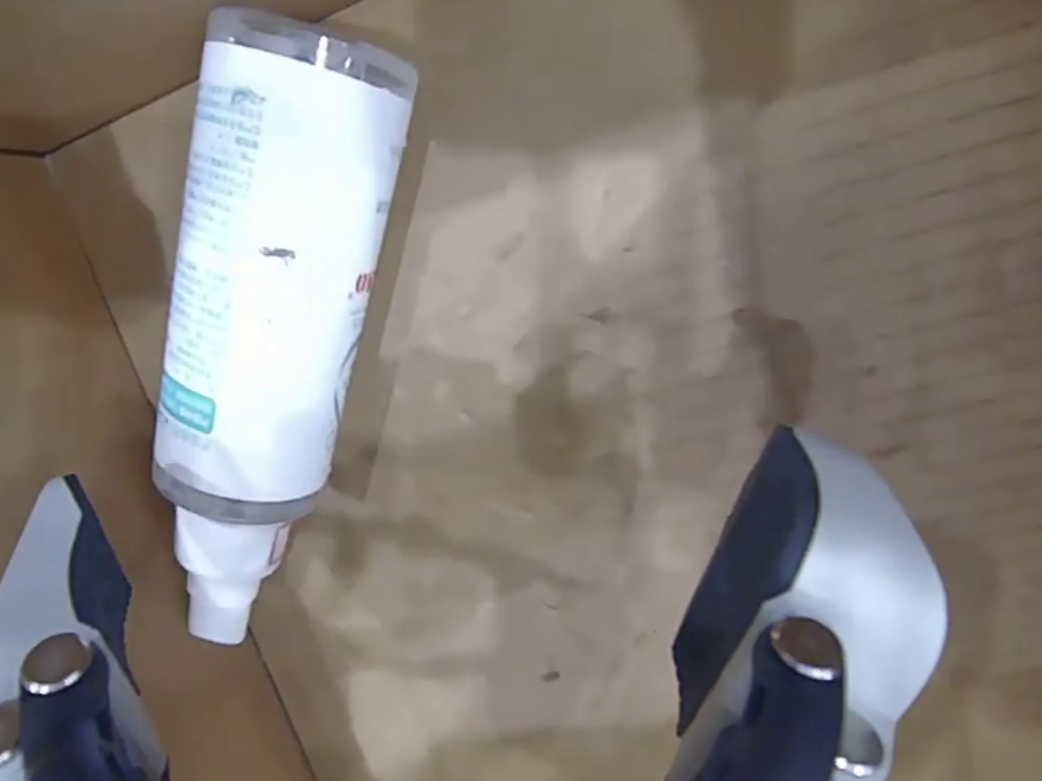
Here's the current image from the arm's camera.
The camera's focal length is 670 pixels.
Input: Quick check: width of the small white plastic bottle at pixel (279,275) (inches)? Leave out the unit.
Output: 1.6
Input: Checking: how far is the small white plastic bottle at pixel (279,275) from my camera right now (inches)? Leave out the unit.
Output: 5.2
